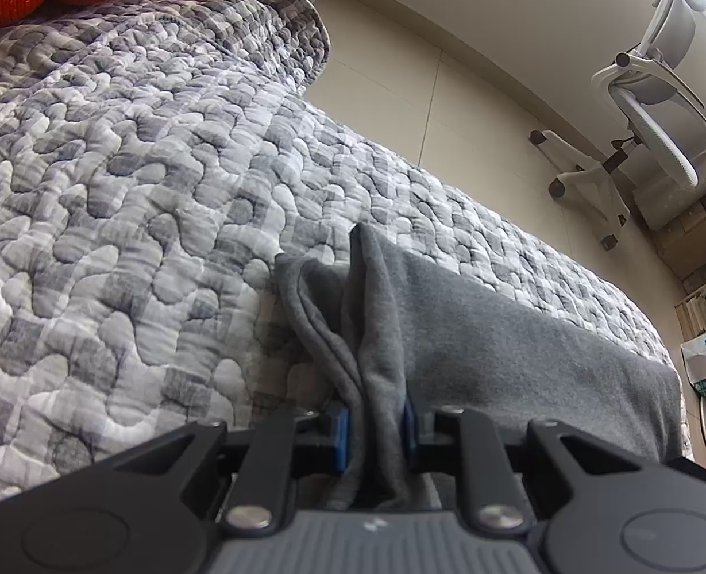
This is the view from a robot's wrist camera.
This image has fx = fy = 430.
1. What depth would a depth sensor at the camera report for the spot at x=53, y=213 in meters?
0.148 m.
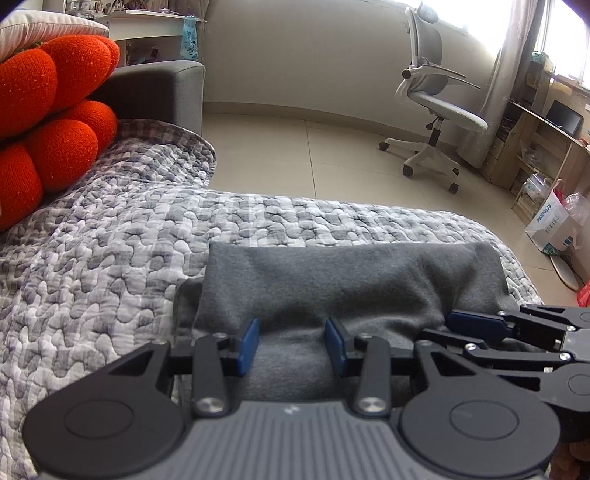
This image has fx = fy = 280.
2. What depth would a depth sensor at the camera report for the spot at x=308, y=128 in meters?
1.710 m.
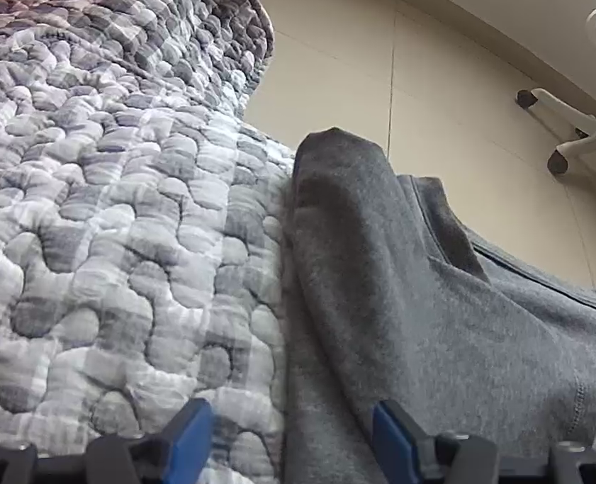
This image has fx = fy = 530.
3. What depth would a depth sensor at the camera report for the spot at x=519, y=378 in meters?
0.221 m.
